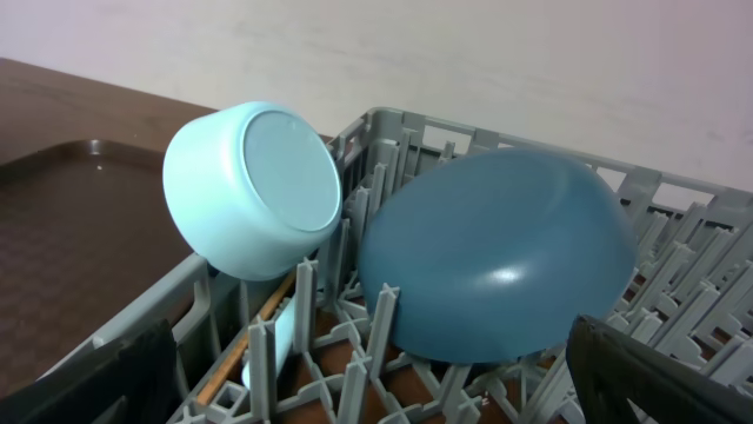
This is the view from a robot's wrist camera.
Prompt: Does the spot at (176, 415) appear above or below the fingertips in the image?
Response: Below

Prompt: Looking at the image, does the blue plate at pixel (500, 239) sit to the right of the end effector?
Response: Yes

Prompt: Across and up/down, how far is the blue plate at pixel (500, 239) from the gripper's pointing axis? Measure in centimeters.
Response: 7.4 to the right, 3.7 down

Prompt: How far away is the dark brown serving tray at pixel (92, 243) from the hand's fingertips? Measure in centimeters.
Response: 36.2

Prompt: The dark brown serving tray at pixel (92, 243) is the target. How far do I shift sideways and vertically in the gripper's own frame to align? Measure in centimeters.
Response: 26.0 to the left, 10.1 down

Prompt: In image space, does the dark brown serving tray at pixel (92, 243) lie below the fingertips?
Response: No

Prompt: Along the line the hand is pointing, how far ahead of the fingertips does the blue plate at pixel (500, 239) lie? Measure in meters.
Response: 0.125

